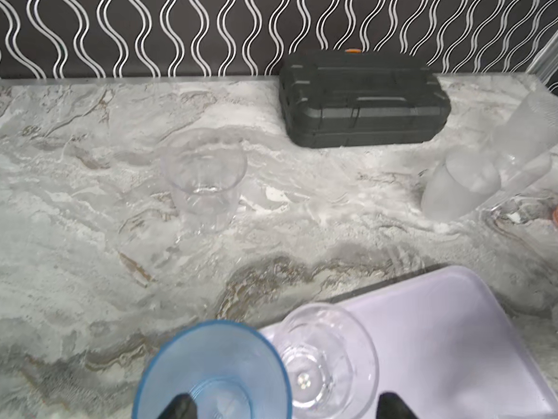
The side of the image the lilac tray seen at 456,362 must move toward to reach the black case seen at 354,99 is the left.
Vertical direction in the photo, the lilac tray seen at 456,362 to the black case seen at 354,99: up.
